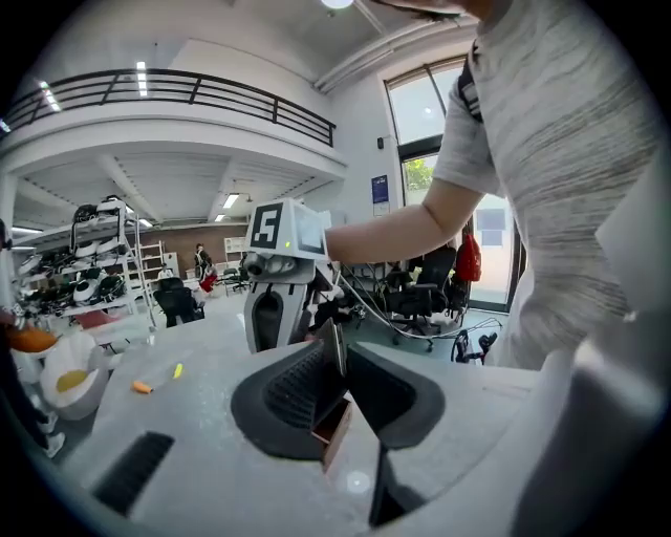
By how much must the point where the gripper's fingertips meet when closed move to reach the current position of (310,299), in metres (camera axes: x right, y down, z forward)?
(-0.040, -0.007, 0.086)

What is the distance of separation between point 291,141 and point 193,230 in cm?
507.3

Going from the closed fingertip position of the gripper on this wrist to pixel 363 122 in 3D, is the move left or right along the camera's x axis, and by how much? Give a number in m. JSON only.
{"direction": "right", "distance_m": 0.521}

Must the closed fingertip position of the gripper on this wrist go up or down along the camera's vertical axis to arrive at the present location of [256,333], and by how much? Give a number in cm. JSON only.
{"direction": "down", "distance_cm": 3.4}

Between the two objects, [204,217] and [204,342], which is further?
[204,217]

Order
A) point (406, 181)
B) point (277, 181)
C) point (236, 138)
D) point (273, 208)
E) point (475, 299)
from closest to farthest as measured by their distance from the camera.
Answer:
point (273, 208)
point (236, 138)
point (475, 299)
point (406, 181)
point (277, 181)

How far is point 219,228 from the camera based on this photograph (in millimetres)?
5016

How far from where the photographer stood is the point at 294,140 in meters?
2.00

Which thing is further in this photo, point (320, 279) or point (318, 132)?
point (318, 132)

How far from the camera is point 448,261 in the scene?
1.44 m

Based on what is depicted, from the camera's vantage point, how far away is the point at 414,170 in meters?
2.39

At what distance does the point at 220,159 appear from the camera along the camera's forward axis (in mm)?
2034

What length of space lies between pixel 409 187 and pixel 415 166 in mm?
399

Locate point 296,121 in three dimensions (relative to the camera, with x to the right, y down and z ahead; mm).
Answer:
(-722, -2573, 2244)

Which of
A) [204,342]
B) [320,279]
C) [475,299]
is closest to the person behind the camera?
[320,279]

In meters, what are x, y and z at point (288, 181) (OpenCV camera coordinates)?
(-1.166, -2.008, 3.572)

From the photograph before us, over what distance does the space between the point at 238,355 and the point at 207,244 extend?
20.146ft

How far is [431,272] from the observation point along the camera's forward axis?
168.6cm

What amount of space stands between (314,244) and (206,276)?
542.6cm

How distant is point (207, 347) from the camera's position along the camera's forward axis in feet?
1.59

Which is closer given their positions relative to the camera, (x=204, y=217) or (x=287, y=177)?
(x=287, y=177)

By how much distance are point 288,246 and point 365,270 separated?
8.921 ft

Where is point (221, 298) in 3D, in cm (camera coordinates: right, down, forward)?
(-334.7, 103.4, 399.2)

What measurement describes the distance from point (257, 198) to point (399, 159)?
4.12 metres

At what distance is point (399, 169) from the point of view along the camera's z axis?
2.42 meters

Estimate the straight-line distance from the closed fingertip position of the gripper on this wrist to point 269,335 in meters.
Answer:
0.11

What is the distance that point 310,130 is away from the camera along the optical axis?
8.238 ft
